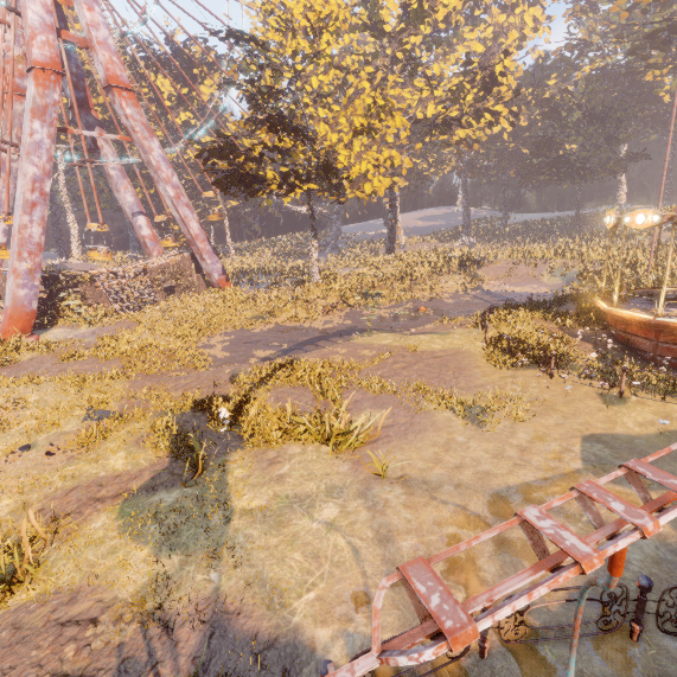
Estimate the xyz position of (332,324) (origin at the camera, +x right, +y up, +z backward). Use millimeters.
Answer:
(-346, 875, -23452)

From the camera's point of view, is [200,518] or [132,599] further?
[200,518]

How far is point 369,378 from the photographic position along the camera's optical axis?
13.1 m

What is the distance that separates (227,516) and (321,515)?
1771mm

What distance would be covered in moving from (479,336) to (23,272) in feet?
83.7

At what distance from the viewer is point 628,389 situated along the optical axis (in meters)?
11.3

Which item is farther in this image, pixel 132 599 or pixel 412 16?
pixel 412 16

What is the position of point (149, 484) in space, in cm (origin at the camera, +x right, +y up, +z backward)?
(-415, -322, -848)

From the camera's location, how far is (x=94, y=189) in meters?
27.9

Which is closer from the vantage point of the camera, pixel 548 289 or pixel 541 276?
pixel 548 289

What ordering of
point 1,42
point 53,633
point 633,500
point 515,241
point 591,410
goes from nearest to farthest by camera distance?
point 53,633
point 633,500
point 591,410
point 1,42
point 515,241

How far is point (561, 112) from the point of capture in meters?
47.7

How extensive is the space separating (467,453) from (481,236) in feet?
214

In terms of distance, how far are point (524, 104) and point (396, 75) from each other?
134 ft

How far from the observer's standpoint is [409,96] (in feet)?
110

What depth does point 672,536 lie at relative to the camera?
6.20 meters

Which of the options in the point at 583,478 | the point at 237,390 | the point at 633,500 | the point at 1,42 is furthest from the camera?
the point at 1,42

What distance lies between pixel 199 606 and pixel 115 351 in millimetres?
16148

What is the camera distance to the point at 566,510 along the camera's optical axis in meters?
6.94

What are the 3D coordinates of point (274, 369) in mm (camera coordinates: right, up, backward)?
(-2297, -1114, -13749)

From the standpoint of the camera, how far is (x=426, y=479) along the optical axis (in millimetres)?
8016

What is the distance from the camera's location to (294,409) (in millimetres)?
11468

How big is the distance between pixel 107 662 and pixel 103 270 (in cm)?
2881
